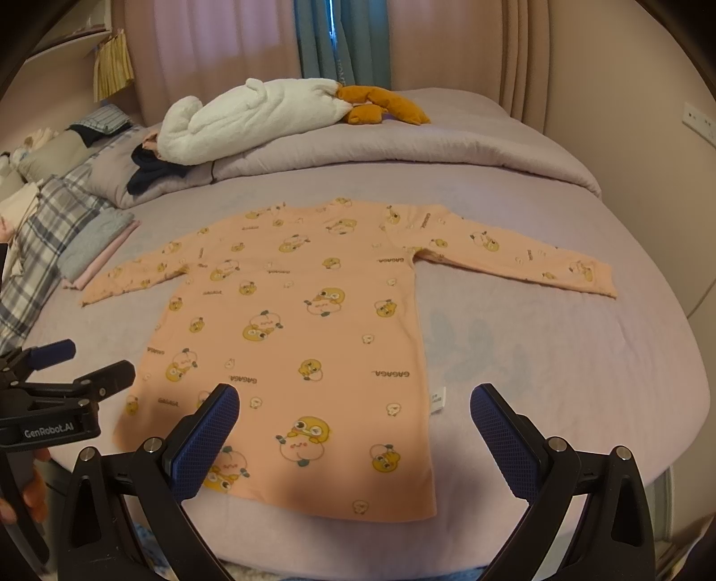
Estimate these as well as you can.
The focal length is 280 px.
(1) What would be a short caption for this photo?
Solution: Cartoon-print top laid out flat
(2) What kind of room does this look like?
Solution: It looks like a bedroom with curtains behind the bed.
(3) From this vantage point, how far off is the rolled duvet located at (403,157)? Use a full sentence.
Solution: From where the picture was taken, the rolled duvet located at (403,157) is about 58.4 cm away.
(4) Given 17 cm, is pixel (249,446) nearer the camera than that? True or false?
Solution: false
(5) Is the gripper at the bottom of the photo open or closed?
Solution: The gripper is open, with its two jaws well apart.
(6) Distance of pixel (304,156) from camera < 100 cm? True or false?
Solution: true
